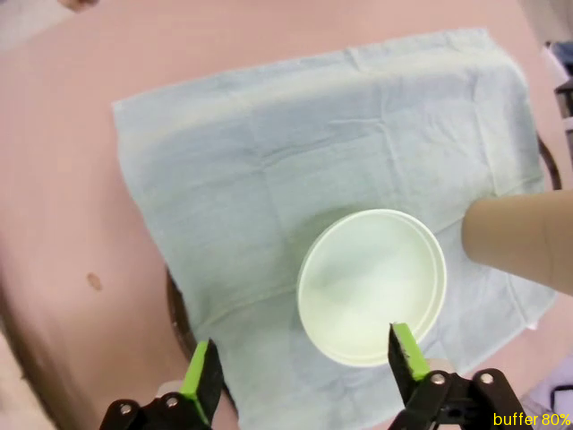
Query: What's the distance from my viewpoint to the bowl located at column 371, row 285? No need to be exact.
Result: 24 centimeters
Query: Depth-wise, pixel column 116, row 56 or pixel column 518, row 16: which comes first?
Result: Pixel column 116, row 56
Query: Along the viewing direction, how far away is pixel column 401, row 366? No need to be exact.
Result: 11 centimeters
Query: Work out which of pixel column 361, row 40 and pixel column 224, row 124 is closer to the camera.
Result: Pixel column 224, row 124
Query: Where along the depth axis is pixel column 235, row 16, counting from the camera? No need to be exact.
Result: 23 centimeters
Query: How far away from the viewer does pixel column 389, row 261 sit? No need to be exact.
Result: 24 centimeters
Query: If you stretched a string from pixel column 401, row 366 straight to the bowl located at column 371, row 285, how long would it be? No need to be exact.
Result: 14 centimeters
